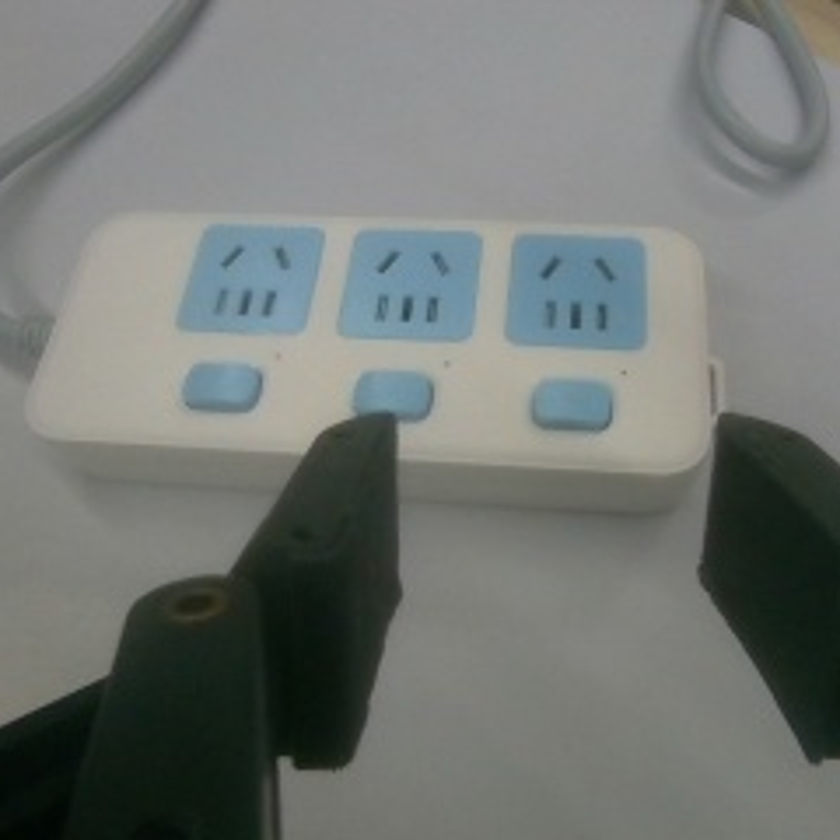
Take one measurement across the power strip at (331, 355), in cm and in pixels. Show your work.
Actual size ≈ 16.8 cm
Edge pixels: (49, 343), (717, 373)
Size in pixels = √((717 - 49)² + (373 - 343)²) = 669 px
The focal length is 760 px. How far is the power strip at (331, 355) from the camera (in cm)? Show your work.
Depth = focal length · actual size / size in pixels = 760 · 16.8 / 669 = 19.1 cm
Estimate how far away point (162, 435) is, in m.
0.181
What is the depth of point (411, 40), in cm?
28.1
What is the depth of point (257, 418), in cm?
18.1
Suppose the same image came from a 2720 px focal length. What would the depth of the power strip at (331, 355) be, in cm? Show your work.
Depth = focal length · actual size / size in pixels = 2720 · 16.8 / 669 = 68.3 cm
